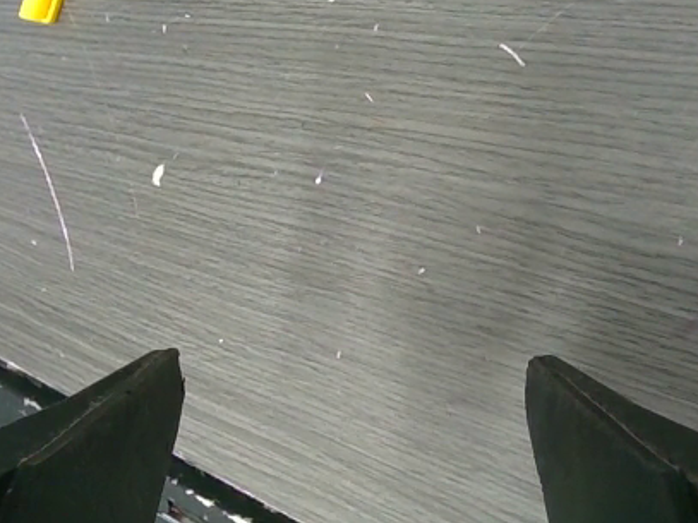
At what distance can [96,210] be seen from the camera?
0.983 feet

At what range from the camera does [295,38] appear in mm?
235

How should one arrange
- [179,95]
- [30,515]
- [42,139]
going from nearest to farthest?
1. [30,515]
2. [179,95]
3. [42,139]

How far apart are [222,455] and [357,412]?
71 mm

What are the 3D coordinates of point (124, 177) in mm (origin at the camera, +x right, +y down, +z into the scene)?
(-95, -35, 288)

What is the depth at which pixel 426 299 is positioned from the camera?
0.708 ft

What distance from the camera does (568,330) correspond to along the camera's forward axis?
0.192 meters

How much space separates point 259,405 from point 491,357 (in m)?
0.097

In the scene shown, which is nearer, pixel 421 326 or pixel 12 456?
pixel 12 456

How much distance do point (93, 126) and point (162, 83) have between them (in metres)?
0.046

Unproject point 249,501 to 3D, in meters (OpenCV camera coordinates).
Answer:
(-0.040, 0.096, 0.267)

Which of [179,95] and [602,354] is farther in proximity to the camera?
[179,95]

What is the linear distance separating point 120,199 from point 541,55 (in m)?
0.184

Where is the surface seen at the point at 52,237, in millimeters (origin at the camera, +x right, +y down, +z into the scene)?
(-140, -11, 319)

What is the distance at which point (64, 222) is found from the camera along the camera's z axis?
1.028ft

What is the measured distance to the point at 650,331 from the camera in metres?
0.180

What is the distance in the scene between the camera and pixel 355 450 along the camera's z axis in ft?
0.772

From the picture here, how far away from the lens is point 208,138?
260 millimetres

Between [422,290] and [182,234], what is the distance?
0.108 m

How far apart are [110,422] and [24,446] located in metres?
0.019

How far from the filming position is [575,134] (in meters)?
0.187

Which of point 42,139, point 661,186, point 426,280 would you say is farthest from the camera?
point 42,139

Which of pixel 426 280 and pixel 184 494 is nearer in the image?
pixel 426 280
